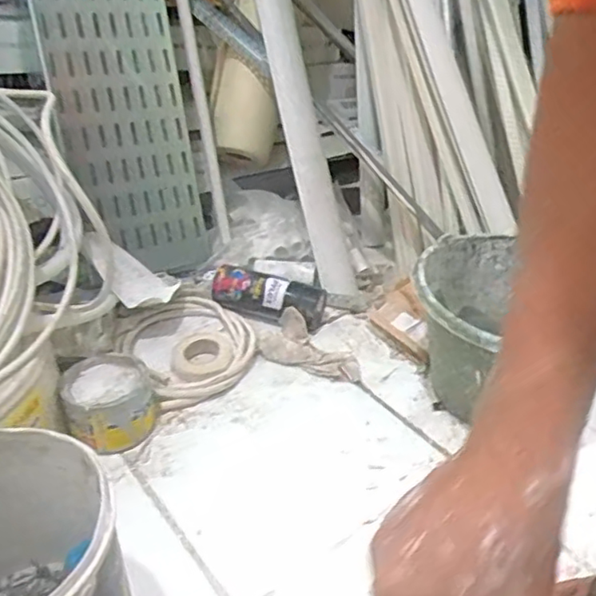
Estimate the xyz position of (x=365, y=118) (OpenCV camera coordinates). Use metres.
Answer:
(0.116, -0.308, 1.062)

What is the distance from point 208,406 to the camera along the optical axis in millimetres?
771

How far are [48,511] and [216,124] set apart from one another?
2.493ft

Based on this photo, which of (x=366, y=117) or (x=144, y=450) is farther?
(x=366, y=117)

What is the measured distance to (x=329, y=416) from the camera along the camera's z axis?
30.07 inches

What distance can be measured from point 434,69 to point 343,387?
0.51m

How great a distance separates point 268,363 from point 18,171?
1.615 ft

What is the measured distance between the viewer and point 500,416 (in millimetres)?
275

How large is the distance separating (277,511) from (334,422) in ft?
0.47

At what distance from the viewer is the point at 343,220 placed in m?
1.06

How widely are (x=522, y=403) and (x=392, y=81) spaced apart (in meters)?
0.81

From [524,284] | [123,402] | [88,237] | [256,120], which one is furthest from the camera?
[256,120]

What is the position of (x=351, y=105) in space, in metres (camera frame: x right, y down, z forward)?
(0.125, -0.448, 1.432)

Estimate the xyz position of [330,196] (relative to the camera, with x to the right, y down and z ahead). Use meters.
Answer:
(0.054, -0.169, 1.023)

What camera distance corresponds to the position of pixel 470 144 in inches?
36.56

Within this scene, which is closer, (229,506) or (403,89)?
(229,506)

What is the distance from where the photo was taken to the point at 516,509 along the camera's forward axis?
26.2 cm

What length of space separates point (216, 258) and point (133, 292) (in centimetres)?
16.5

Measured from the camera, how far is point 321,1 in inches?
47.48

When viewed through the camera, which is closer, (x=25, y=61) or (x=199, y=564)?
(x=199, y=564)

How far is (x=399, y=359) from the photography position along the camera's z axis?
857mm

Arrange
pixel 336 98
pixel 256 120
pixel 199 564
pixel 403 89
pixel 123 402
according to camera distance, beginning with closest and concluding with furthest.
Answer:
pixel 199 564, pixel 123 402, pixel 403 89, pixel 256 120, pixel 336 98

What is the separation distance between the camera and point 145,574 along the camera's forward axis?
23.27 inches
